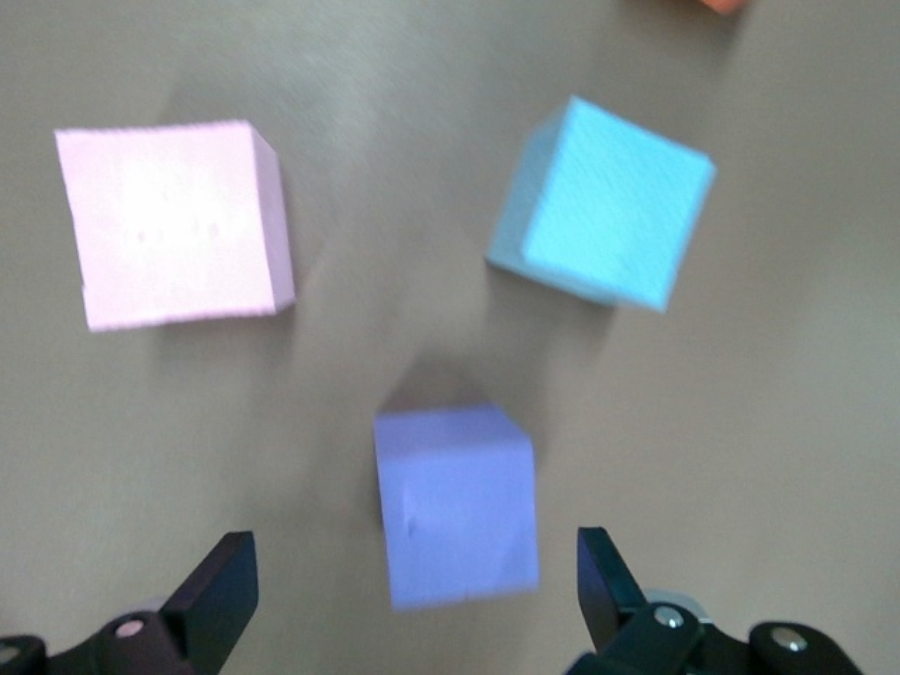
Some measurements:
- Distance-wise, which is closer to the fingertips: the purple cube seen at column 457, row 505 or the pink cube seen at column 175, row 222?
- the purple cube
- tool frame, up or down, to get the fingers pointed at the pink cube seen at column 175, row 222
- up
